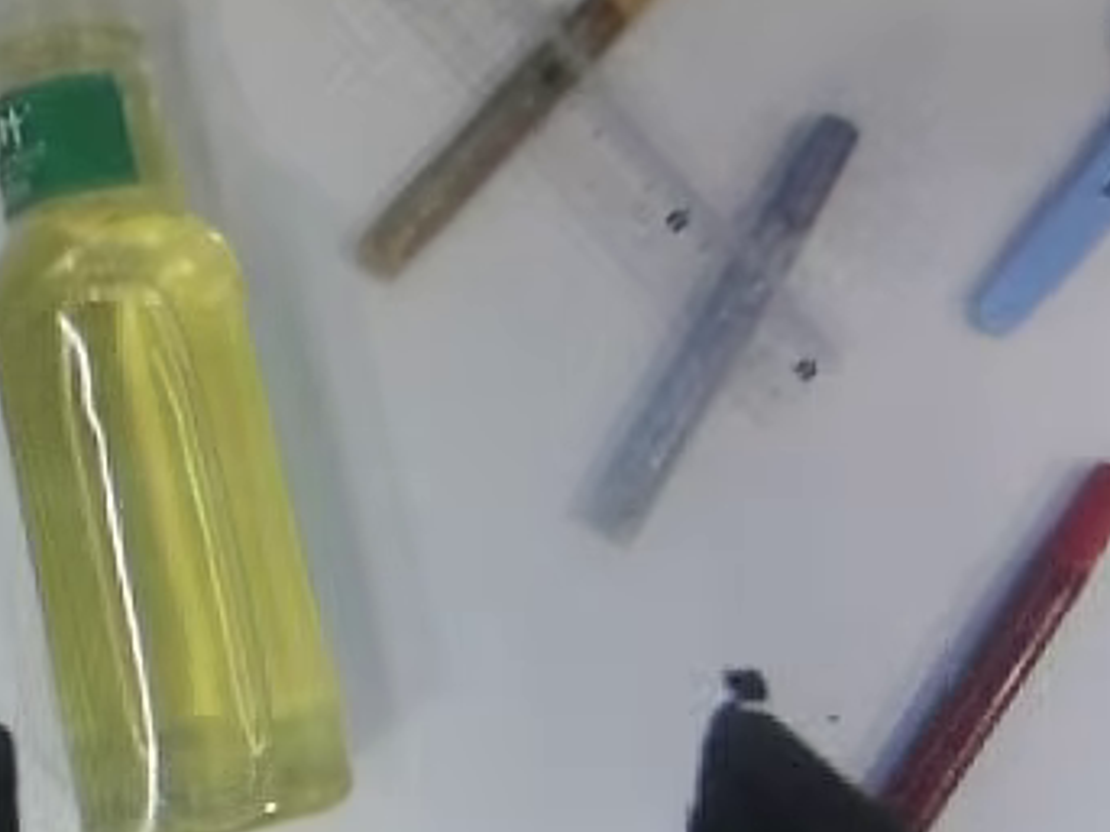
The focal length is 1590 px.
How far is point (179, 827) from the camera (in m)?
0.34
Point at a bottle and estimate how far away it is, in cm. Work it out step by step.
Location: (186, 636)
Edge pixels: (7, 430), (261, 379)
Size in pixels = √((261 − 7)² + (430 − 379)²) = 259 px
Real size ≈ 5.6 cm
Depth = focal length × real size / size in pixels = 1590 × 5.6 / 259 = 34.4 cm
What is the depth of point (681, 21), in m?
0.43
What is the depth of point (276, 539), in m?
0.35
